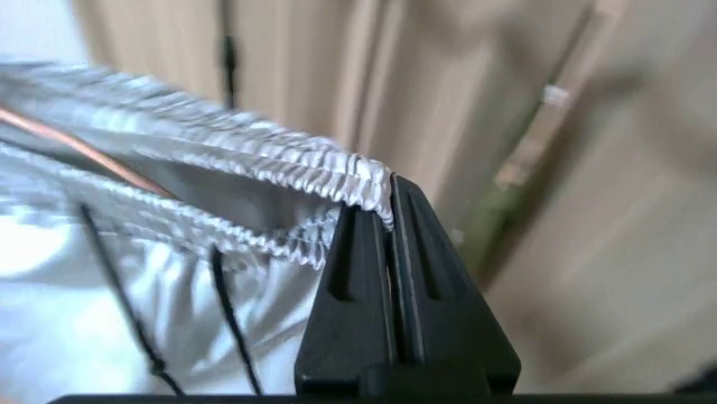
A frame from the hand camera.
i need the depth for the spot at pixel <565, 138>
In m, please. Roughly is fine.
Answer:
0.56 m
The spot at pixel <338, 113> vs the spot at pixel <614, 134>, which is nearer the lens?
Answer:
the spot at pixel <614, 134>
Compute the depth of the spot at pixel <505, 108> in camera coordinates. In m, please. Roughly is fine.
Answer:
0.58 m
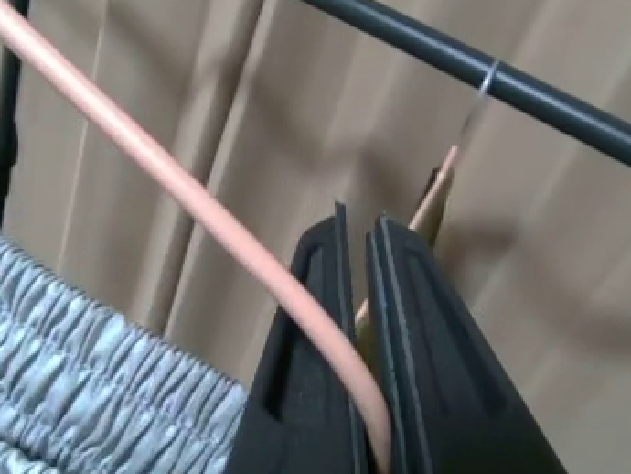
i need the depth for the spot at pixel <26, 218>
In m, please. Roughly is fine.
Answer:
0.97 m
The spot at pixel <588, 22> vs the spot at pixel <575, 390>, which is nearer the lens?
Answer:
the spot at pixel <588, 22>
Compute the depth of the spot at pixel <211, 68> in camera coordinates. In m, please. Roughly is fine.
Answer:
0.74 m
